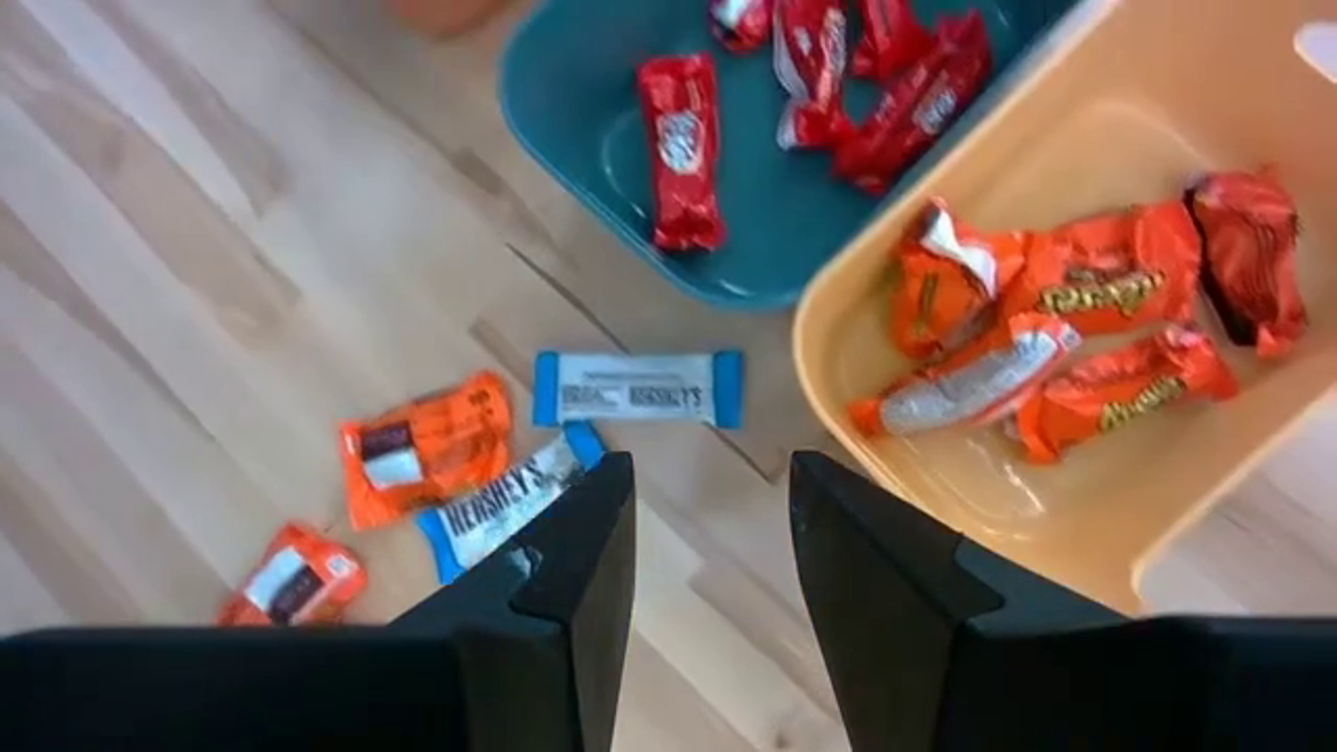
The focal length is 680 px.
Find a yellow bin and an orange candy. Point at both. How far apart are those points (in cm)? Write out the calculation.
Yellow bin: pixel (1177, 86), depth ≈ 25.7 cm
Orange candy: pixel (425, 452), depth ≈ 31.0 cm
Difference across the image ≈ 33.9 cm
Depth difference = 31.0 − 25.7 = 5.3 cm
Straight-line distance = √(difference across the image² + depth difference²) = √(33.9² + 5.3²) = 34.3 cm
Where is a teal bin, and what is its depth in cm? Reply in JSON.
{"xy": [581, 44], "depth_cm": 27.0}
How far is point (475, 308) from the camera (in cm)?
32.6
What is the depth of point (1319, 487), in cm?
25.6
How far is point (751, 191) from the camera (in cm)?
30.1
